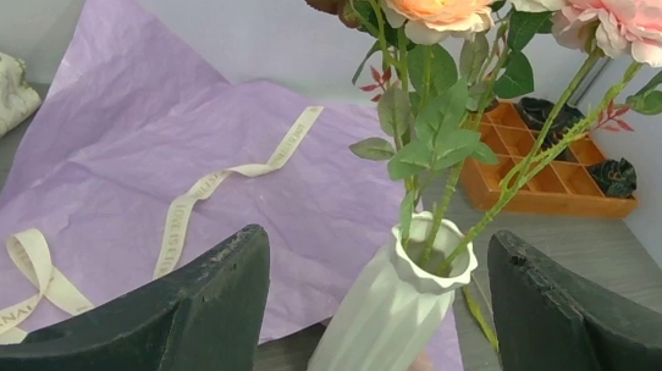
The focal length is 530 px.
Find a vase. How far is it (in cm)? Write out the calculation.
Position in the image: (397, 302)
Edges: (345, 296), (422, 349)
Size in the image = sqrt((422 - 345)**2 + (349 - 296)**2) = 93 px
Real size ~ 7.6 cm
Depth = focal length * real size / size in the image = 530 * 7.6 / 93 = 43.3 cm
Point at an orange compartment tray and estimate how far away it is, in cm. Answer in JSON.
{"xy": [562, 192], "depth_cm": 91.0}
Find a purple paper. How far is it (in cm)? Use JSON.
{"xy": [145, 122], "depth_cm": 69.6}
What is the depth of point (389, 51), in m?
0.319
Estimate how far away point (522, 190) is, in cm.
85.3
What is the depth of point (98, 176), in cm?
59.8
